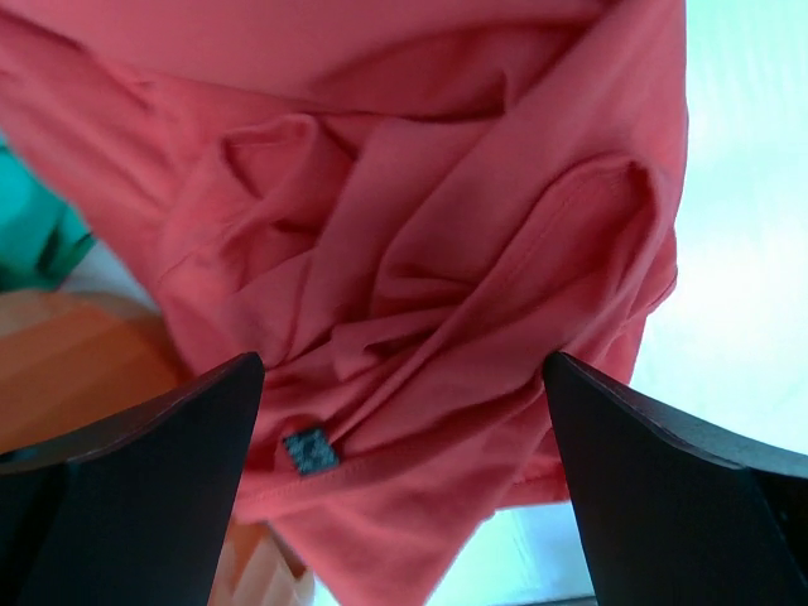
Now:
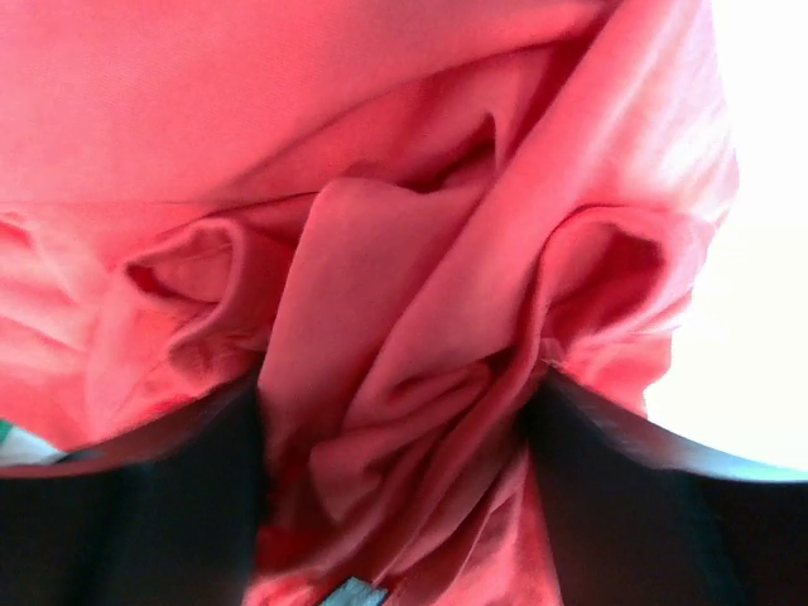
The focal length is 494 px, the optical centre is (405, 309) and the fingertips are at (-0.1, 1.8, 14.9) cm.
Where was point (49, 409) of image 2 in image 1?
[132, 245]
